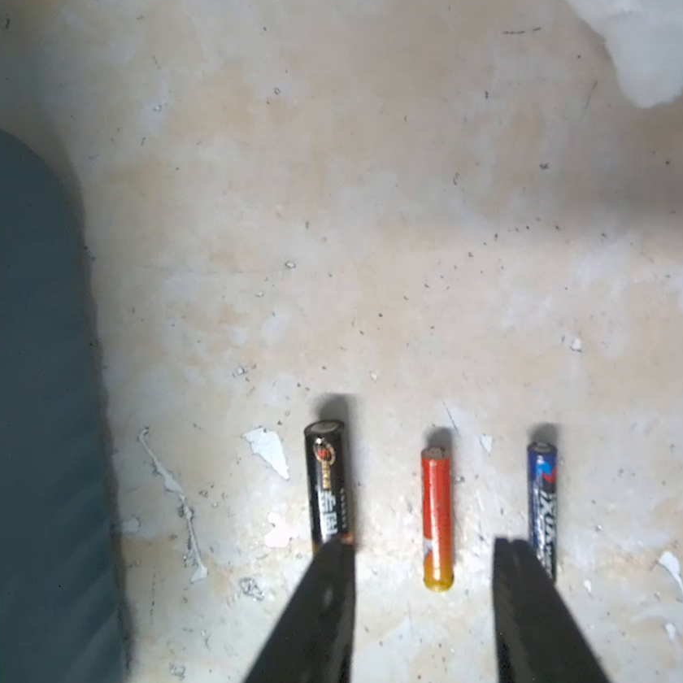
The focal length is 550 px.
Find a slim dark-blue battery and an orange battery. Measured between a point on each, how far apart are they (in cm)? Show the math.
Slim dark-blue battery: pixel (542, 452), depth ~ 17.6 cm
Orange battery: pixel (434, 459), depth ~ 18.0 cm
Offset across the image ~ 3.5 cm
Depth offset = 18.0 - 17.6 = 0.4 cm
Total distance = sqrt(offset across the image**2 + depth offset**2) = sqrt(3.5**2 + 0.4**2) = 3.5 cm
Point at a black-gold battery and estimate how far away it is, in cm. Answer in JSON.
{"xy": [326, 432], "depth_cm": 18.2}
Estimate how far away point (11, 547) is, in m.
0.149
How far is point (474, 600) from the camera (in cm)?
19.0
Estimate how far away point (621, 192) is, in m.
0.176
